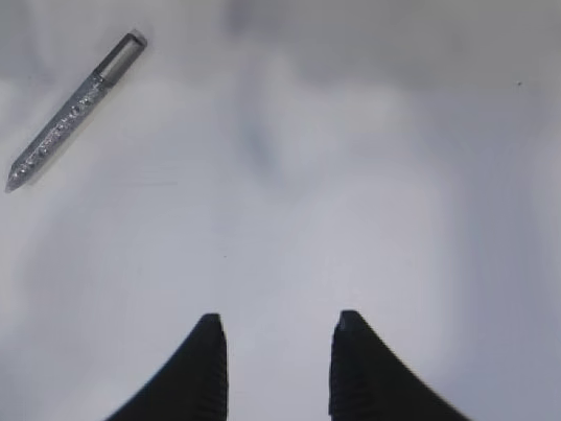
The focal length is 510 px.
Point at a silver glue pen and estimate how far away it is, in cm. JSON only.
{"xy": [118, 61], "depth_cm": 30.4}
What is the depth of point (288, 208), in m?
0.311
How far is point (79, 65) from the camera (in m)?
0.320
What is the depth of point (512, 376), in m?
0.304
